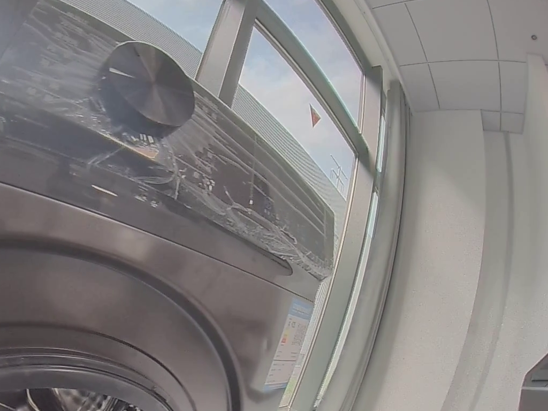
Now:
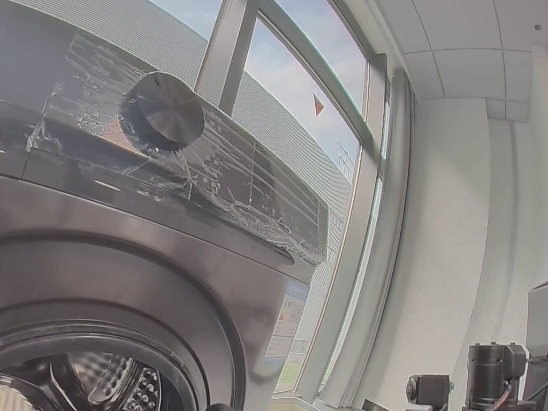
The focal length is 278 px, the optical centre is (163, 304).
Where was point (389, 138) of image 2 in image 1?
[385, 151]
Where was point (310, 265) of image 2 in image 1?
[316, 279]
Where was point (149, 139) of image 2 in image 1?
[124, 121]
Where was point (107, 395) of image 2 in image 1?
out of view
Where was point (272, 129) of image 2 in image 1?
[268, 140]
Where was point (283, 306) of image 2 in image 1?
[285, 326]
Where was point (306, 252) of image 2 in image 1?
[313, 266]
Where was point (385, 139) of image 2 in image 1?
[380, 152]
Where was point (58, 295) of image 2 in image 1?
[8, 316]
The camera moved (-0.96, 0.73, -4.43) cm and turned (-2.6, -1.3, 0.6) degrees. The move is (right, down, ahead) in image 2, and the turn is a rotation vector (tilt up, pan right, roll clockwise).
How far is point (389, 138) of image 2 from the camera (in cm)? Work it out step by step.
Same point in image 1: (385, 151)
Lens distortion: too large to triangulate
Depth by eye ≈ 163.8 cm
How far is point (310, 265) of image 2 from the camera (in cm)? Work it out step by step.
Same point in image 1: (316, 279)
Lens distortion: too large to triangulate
Depth by eye ≈ 34.9 cm
